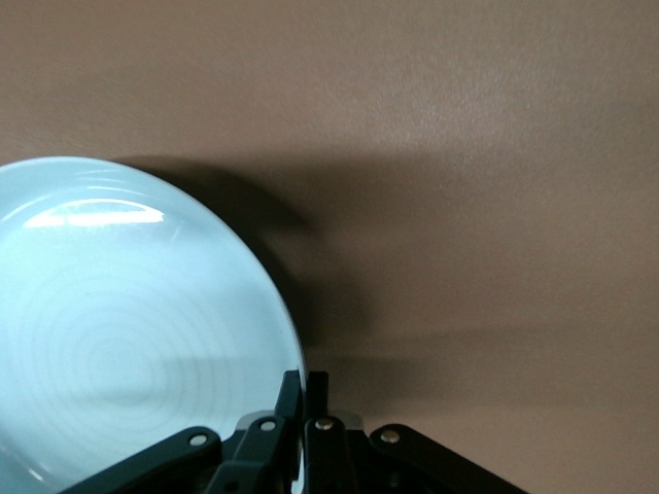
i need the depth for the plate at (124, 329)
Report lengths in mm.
168 millimetres

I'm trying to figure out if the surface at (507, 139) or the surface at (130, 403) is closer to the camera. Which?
The surface at (507, 139)

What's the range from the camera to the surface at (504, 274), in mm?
154 millimetres

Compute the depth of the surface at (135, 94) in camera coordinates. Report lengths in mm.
153 millimetres

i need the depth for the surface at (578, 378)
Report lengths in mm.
160 millimetres

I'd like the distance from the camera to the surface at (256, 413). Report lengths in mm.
160 millimetres

